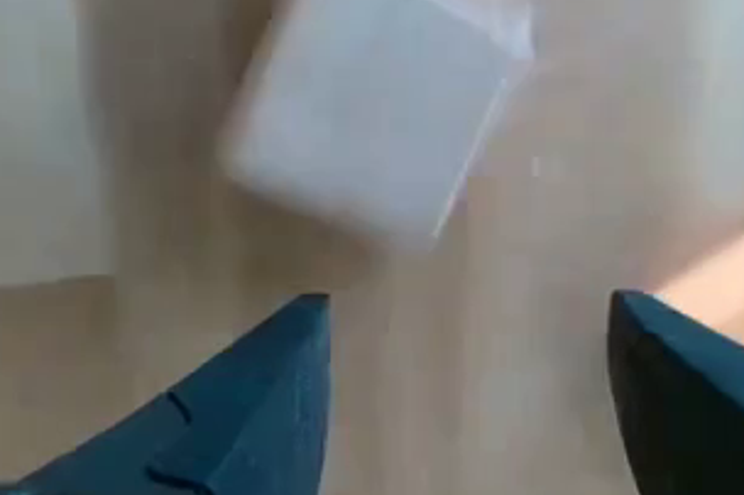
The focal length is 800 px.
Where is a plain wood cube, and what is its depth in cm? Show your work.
Position in the image: (392, 62)
Opposite edges: (270, 37), (481, 141)
Apparent size = √((481 − 270)² + (141 − 37)²) = 235 px
Actual size ≈ 3.5 cm
Distance from the camera = focal length × actual size ÷ apparent size = 800 × 3.5 ÷ 235 = 11.9 cm
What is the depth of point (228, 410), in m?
0.071
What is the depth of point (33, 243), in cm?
10.7
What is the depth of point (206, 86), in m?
0.107
